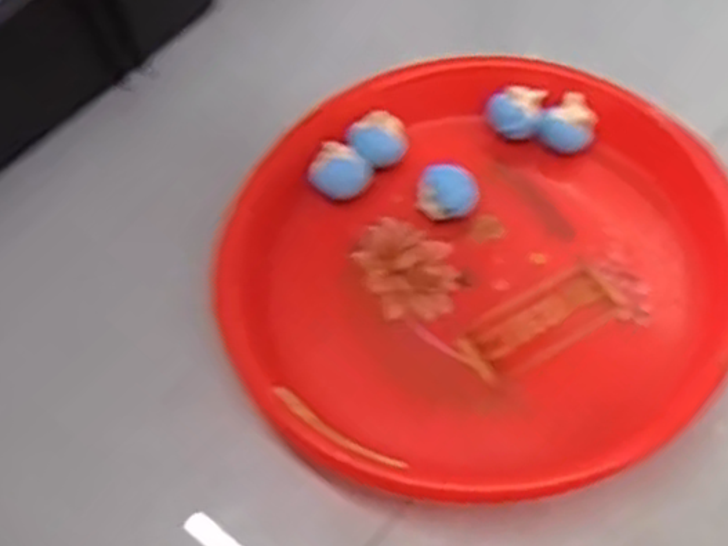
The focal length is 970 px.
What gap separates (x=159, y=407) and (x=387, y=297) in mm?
128

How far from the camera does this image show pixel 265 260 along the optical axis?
0.503 meters

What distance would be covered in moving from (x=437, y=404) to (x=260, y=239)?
126 millimetres

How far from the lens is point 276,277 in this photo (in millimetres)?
498

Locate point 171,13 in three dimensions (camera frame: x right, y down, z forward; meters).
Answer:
(-0.106, -0.149, 0.603)

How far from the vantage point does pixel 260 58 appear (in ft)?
1.948

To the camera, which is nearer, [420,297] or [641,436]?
[641,436]

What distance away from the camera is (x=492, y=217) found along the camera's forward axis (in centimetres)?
51.5

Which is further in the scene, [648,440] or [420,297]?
[420,297]

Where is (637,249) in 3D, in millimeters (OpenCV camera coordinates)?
(144, -12, 493)

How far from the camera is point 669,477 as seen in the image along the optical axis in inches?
16.85

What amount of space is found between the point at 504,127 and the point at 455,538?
0.227m

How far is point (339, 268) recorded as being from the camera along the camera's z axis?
1.675 feet

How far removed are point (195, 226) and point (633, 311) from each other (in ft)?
0.792

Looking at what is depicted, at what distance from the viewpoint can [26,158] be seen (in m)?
0.578

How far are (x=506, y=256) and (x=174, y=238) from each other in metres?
0.180

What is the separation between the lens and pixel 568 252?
0.501 meters

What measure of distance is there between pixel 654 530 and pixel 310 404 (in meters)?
0.167

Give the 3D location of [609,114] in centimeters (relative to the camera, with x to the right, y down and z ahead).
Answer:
(13.5, -8.6, 51.9)

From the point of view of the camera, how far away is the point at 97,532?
49.9cm
